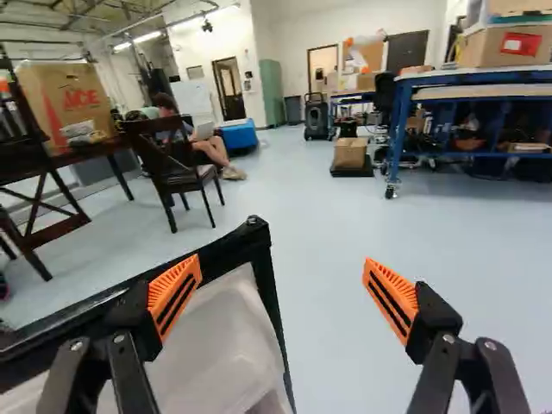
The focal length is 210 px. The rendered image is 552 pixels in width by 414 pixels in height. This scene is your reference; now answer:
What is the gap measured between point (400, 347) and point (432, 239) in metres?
0.871

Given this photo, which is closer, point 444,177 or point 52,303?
point 52,303

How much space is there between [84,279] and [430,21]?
27.782 feet

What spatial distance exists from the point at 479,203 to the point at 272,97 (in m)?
6.230

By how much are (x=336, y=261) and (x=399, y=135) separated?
49.20 inches

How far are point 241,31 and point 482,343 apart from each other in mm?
7311

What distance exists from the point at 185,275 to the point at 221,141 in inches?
120.19

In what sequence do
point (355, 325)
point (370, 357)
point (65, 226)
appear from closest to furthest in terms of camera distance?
point (370, 357) < point (355, 325) < point (65, 226)

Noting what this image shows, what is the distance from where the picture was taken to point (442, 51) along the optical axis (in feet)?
17.800

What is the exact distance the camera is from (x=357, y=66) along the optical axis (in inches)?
169.74

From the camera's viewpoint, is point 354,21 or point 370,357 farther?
point 354,21

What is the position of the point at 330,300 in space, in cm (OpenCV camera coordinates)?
(23.7, 44.2, 106.9)

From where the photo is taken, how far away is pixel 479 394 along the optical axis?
0.093 metres

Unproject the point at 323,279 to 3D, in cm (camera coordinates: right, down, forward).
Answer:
(22.5, 37.0, 119.9)

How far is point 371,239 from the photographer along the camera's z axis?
1.474 m

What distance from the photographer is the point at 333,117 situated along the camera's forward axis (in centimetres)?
447.3

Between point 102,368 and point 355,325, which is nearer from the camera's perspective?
point 102,368

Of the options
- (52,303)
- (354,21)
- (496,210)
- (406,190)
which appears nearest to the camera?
(52,303)

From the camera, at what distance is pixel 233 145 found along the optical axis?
3925 millimetres

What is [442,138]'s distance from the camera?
1875mm

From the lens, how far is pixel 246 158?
381.4 centimetres

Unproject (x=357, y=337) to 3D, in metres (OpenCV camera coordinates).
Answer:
(0.316, 0.535, 0.898)

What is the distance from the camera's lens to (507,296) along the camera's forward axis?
994mm
